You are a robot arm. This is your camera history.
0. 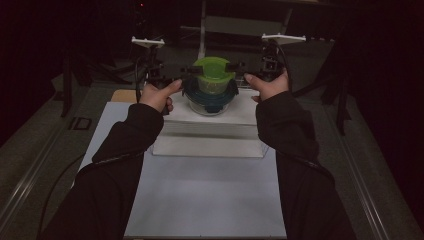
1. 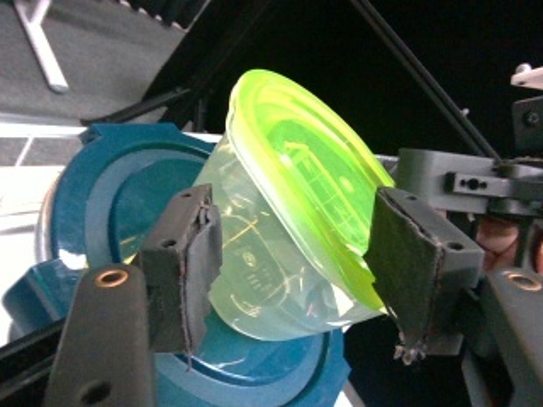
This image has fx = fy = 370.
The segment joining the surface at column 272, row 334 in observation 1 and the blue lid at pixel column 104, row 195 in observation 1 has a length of eight centimetres.
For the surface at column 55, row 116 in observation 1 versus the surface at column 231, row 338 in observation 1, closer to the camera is the surface at column 231, row 338 in observation 1.
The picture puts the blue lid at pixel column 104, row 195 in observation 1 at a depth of fourteen centimetres.
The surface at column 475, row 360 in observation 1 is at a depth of seven centimetres.
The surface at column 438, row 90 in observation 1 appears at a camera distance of one hundred eight centimetres.
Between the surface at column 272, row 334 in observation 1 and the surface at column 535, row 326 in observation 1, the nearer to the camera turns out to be the surface at column 535, row 326 in observation 1.
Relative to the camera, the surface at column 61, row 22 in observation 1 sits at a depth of one hundred sixty-nine centimetres.
